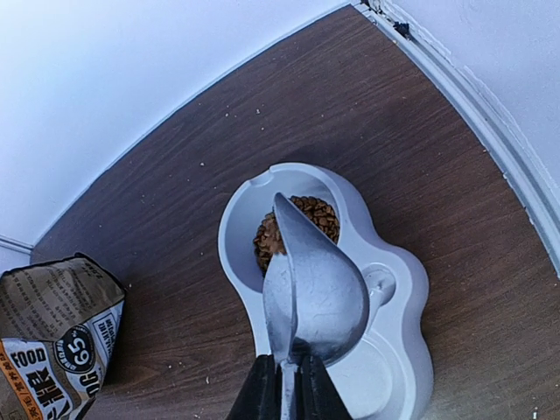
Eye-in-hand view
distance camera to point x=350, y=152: 12.8 inches
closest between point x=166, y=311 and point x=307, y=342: point x=307, y=342
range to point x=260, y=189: 12.3 inches
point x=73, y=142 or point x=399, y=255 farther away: point x=73, y=142
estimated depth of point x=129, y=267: 17.0 inches
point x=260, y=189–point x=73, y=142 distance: 19.1 inches
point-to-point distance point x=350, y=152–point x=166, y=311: 12.4 inches
